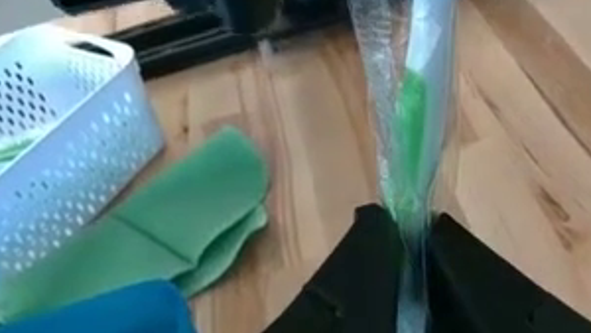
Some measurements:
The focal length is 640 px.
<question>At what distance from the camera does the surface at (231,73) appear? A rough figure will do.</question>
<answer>~0.58 meters</answer>
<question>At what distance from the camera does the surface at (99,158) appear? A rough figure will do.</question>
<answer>~0.47 meters</answer>
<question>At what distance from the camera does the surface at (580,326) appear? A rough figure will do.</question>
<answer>~0.07 meters</answer>
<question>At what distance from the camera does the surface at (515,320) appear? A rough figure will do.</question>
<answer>~0.07 meters</answer>
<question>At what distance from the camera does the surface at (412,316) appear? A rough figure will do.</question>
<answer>~0.09 meters</answer>
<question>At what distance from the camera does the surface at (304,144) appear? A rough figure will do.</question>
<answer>~0.48 meters</answer>
